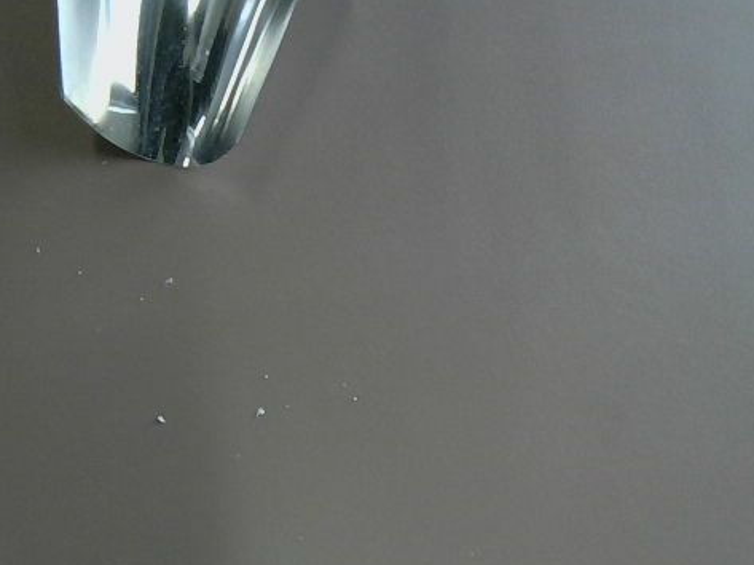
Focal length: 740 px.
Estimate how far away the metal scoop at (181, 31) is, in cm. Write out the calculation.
True span ≈ 8.3 cm
Edge pixels: (58, 31), (286, 31)
Span in the image = 286 - 58 = 228 px
Depth = focal length * true span / span in the image = 740 * 8.3 / 228 = 26.9 cm
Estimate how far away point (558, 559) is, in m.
0.301
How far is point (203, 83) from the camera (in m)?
0.282
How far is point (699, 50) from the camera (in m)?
0.305
